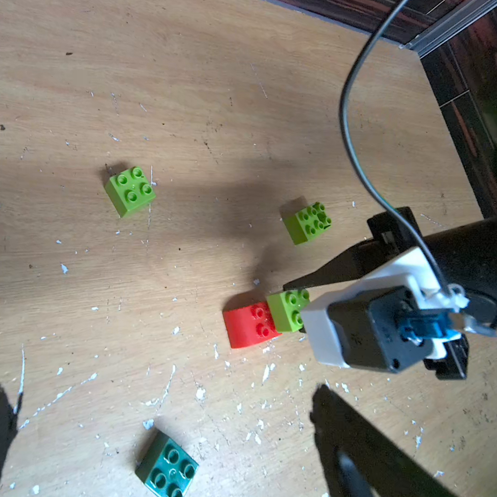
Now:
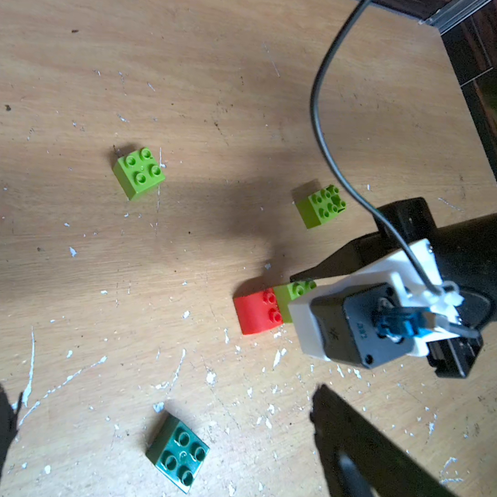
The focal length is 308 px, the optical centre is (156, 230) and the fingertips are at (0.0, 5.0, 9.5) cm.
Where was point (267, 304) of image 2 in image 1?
[255, 319]
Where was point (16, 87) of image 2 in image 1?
[10, 107]
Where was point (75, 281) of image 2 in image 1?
[67, 298]
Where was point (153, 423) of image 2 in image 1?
[142, 441]
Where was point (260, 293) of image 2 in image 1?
[249, 307]
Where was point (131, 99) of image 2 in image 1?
[123, 119]
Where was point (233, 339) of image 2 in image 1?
[223, 355]
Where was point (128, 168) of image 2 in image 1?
[120, 186]
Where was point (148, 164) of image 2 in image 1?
[140, 183]
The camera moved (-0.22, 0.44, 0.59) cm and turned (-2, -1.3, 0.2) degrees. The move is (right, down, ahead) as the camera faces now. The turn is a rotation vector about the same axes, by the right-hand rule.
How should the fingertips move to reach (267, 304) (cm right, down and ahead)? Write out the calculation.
Match in image 1: (255, 319)
Lens distortion: small
Corrected for the turn = (255, 319) rotated by (2, 1.3, -0.2) degrees = (262, 308)
Parallax in x = 262 - 267 = -5 px, too small to triangulate
Depth by eye ≈ 28.2 cm
Right of the camera ≈ 10.2 cm
Down from the camera ≈ 6.3 cm
From the fingertips = (right, down, depth) - fingertips = (10.2, 6.3, 28.2) - (0.0, 5.0, 9.5) = (10.2, 1.3, 18.7) cm
Between the fingers? no
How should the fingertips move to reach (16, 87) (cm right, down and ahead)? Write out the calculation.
Match in image 1: (10, 107)
Lens distortion: small
Corrected for the turn = (10, 107) rotated by (2, 1.3, -0.2) degrees = (16, 96)
Parallax in y = 96 - 87 = 9 px, too small to triangulate
Depth by eye ≈ 26.0 cm
Right of the camera ≈ -11.8 cm
Down from the camera ≈ -11.4 cm
From the fingertips = (right, down, depth) - fingertips = (-11.8, -11.4, 26.0) - (0.0, 5.0, 9.5) = (-11.8, -16.4, 16.5) cm
Between the fingers? no
